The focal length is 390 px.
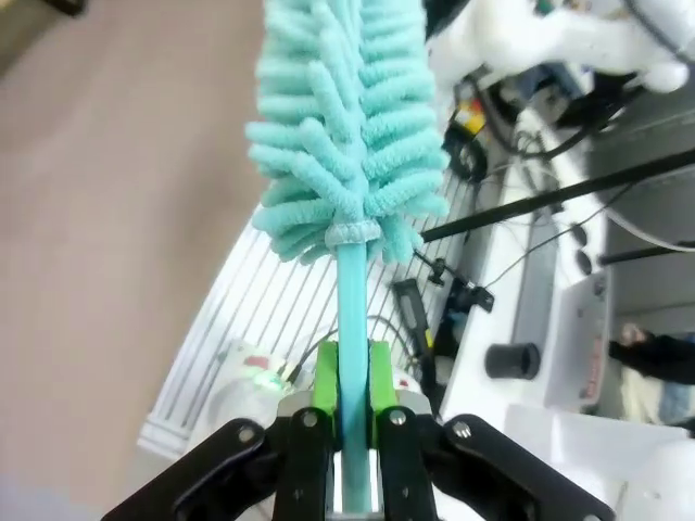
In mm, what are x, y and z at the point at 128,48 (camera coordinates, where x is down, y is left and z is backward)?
(-331, 332, -467)

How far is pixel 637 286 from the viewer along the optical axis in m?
2.308

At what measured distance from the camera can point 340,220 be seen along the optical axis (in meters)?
0.117

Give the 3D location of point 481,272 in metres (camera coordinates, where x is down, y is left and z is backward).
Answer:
(0.014, -0.305, -0.865)

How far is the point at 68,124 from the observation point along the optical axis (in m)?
0.417

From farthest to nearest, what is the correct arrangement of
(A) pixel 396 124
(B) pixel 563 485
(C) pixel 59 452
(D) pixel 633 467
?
1. (D) pixel 633 467
2. (C) pixel 59 452
3. (A) pixel 396 124
4. (B) pixel 563 485

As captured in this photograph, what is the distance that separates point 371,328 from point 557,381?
1.715 feet

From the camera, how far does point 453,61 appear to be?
29.28 inches

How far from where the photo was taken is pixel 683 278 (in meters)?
1.979

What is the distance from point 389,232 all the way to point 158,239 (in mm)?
433

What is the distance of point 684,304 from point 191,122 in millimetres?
2867

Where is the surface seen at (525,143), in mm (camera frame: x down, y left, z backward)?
(-354, -511, -1023)

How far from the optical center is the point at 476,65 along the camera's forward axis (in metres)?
0.740

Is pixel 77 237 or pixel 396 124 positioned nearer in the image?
pixel 396 124

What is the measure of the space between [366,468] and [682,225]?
313.9 cm

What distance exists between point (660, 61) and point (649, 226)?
8.434ft

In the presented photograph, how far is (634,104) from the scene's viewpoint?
278.4cm

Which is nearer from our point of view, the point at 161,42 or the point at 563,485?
the point at 563,485

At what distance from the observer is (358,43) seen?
0.116 metres

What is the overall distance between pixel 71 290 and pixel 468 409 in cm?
75.9

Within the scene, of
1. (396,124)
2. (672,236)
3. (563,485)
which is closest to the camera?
(563,485)

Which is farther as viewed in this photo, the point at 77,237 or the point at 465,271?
the point at 465,271

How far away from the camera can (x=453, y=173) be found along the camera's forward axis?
99.8cm
